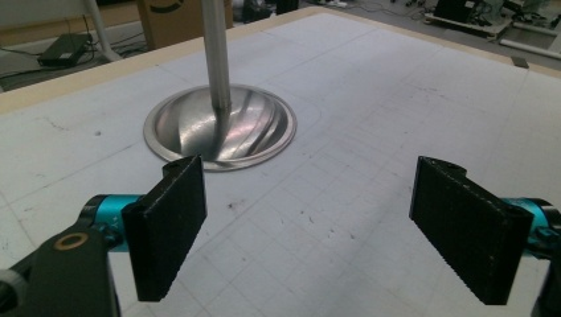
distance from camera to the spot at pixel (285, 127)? 28.6 centimetres.
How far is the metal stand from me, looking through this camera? 28.1 centimetres.
